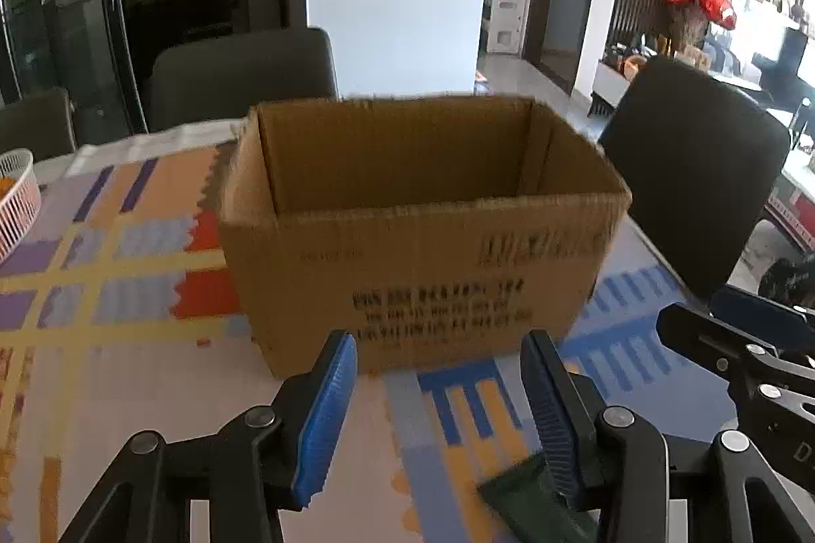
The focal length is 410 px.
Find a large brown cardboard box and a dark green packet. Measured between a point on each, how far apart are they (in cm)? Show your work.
Large brown cardboard box: at (437, 228), depth ≈ 20.2 cm
Dark green packet: at (556, 535), depth ≈ 19.2 cm
Gap in the image plane ≈ 19.9 cm
Depth gap = 20.2 - 19.2 = 1.0 cm
Straight-line distance = √(gap in the image plane² + depth gap²) = √(19.9² + 1.0²) = 19.9 cm
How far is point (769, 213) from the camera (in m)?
1.52
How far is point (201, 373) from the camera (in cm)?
26.9
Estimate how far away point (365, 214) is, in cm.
18.9
